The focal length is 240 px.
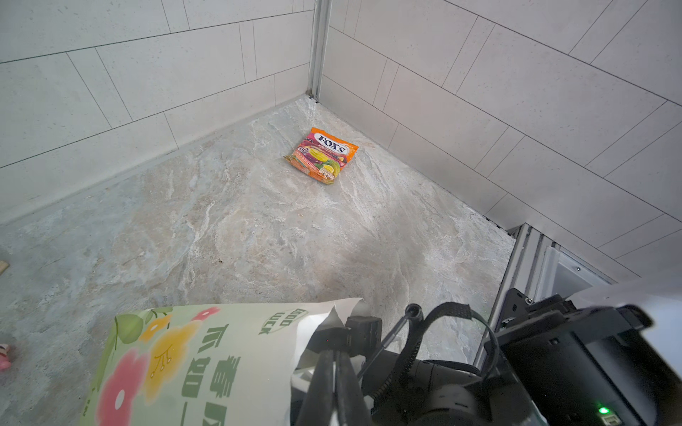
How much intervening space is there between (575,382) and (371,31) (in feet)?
2.412

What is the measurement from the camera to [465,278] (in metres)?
0.494

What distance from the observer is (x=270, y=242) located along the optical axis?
461 mm

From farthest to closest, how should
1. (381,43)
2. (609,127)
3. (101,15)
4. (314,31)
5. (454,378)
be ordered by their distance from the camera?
(314,31)
(381,43)
(609,127)
(101,15)
(454,378)

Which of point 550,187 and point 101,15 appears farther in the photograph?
point 550,187

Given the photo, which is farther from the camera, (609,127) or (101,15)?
(609,127)

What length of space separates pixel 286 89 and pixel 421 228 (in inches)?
22.16

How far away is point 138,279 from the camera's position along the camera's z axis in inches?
15.11

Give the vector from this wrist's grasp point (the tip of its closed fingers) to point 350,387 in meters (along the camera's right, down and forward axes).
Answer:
(0.007, -0.005, -0.022)

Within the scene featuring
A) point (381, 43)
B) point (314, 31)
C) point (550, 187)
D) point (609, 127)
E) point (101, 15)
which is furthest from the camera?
point (314, 31)

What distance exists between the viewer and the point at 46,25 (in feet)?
1.080

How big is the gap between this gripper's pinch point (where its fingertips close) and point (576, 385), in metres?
0.157

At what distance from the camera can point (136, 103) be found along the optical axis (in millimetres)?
460

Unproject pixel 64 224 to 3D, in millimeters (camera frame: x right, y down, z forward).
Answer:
(-461, -6, 412)

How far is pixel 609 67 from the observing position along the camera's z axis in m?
0.410

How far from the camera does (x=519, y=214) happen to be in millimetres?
616

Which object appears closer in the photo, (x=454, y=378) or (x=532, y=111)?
(x=454, y=378)

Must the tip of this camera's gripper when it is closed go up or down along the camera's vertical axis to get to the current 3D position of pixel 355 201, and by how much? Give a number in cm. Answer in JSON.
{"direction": "up", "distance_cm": 10.5}

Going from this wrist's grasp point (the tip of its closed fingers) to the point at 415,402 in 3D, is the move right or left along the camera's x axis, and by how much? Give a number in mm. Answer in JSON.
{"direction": "right", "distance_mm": 65}

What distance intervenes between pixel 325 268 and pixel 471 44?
1.772ft

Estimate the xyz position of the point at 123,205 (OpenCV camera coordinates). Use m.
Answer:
(-0.391, -0.039, 0.450)

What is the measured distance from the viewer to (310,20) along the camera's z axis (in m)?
0.659

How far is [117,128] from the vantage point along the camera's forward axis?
45.9 centimetres

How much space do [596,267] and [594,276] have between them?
0.030 meters

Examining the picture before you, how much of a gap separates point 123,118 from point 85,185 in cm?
14.6

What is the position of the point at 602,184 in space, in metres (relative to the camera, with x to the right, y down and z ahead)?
(0.562, -0.082, 0.489)

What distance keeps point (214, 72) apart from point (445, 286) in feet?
2.185
